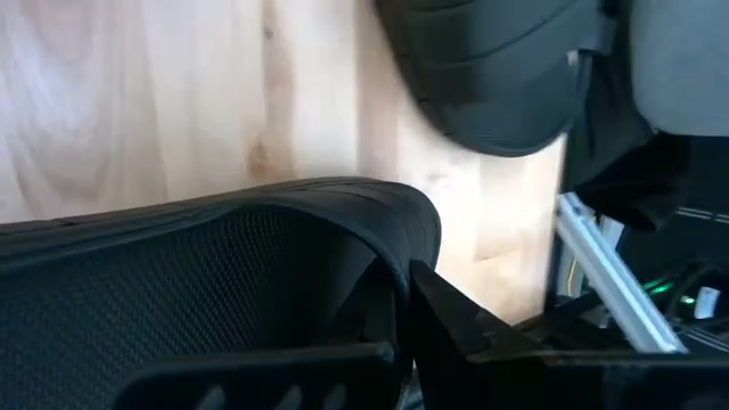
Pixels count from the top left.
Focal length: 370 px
Pixel (301, 29) or pixel (443, 106): which one is nearer the camera? Answer in JSON.
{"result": "pixel (301, 29)"}
Pixel (443, 106) to pixel (301, 29), how far? Give it in cm. Answer in JSON.
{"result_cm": 8.3}
Report the depth value at pixel (332, 81). Give it in cm. Answer in JSON.
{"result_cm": 18.5}
